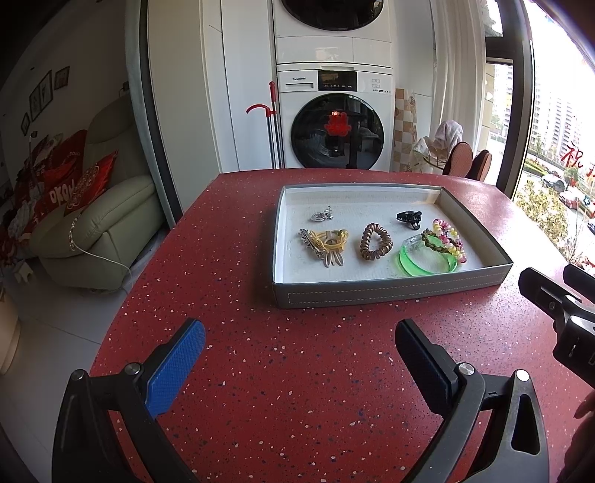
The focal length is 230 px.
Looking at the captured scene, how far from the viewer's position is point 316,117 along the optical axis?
1015 mm

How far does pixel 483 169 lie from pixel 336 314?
0.982 m

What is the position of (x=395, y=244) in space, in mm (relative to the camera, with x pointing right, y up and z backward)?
(124, 12, -279)

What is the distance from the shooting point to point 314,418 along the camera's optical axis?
5.47 inches

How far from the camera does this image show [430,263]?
0.248 metres

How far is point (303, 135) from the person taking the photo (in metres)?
1.086

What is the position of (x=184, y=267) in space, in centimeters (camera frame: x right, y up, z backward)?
(-15.3, -1.8, -27.8)

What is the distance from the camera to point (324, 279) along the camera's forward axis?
0.799ft

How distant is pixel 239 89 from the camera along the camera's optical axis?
926 mm

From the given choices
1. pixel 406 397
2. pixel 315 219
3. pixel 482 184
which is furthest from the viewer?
pixel 482 184

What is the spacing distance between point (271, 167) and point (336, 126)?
1.421ft

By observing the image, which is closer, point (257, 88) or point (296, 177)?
point (296, 177)

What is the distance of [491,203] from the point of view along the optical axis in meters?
0.381

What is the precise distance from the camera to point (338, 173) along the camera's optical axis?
0.481 metres

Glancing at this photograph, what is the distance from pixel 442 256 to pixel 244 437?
291mm

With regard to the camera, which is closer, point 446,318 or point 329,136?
point 446,318

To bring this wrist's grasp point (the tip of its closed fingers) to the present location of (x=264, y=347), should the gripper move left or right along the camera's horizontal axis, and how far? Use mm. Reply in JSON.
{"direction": "left", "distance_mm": 31}

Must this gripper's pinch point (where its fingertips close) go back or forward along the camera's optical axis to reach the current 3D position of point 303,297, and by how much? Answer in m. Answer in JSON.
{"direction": "forward", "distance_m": 0.076}

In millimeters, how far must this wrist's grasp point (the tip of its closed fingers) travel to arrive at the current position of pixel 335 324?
86

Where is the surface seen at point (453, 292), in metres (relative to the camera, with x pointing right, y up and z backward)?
(0.173, -0.043, -0.214)

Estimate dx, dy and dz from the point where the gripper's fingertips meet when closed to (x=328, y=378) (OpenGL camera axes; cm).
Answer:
(2.3, -6.5, -3.3)

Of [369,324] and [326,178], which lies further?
[326,178]

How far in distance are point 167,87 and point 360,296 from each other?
3.431ft

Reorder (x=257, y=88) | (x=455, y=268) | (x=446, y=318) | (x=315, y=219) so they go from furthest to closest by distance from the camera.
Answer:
(x=257, y=88)
(x=315, y=219)
(x=455, y=268)
(x=446, y=318)

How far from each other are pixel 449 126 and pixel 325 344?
3.531 ft

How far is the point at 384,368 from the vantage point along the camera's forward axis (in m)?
0.165

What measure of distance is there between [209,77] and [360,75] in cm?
70.6
